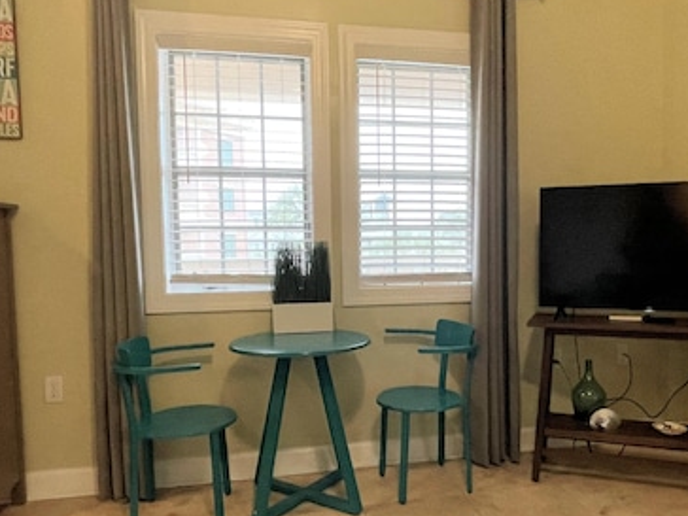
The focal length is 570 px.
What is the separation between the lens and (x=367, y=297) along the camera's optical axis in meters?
2.89

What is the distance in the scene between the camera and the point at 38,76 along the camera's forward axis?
269cm

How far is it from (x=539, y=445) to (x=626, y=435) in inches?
15.6

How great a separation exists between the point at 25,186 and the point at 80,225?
0.88 feet

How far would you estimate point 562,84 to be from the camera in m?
2.95

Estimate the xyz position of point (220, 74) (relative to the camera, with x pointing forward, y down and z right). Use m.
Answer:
(2.82, -0.85, -0.56)

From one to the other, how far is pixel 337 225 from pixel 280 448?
113 centimetres

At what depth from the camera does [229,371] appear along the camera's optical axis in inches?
112

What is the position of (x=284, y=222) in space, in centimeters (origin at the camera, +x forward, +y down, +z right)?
(288, -17, -28)

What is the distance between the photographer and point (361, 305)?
2.89 m

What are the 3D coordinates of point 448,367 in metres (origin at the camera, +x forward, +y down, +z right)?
(2.93, 0.57, 0.55)

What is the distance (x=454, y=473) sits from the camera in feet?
9.10

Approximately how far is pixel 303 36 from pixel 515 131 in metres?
1.11

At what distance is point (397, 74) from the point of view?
2.90 metres

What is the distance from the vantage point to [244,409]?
285cm

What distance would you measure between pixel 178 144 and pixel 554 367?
87.3 inches

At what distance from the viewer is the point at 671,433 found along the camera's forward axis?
2.38 meters

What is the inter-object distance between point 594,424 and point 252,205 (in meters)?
1.92
